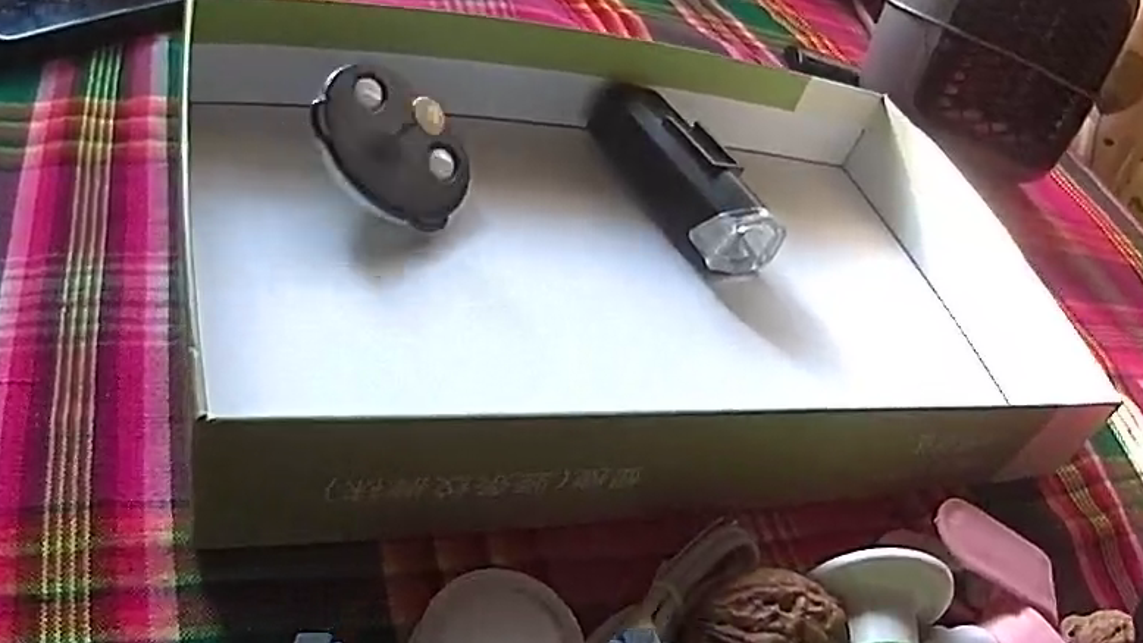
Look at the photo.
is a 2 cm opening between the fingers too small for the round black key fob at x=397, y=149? Yes.
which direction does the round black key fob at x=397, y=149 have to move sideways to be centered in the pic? right
